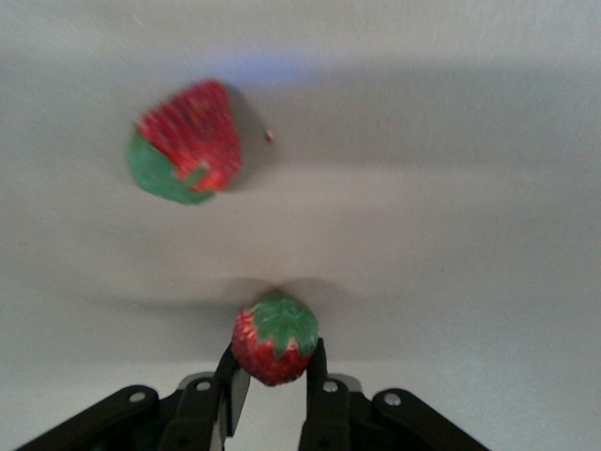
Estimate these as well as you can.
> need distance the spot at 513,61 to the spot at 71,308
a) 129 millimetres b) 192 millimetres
b) 192 millimetres
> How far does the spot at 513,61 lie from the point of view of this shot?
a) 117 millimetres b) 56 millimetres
a) 117 millimetres
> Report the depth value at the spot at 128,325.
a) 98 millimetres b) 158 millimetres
b) 158 millimetres
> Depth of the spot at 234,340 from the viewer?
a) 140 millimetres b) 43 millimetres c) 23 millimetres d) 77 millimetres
a) 140 millimetres
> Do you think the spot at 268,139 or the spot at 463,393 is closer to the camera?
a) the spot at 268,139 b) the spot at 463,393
a) the spot at 268,139
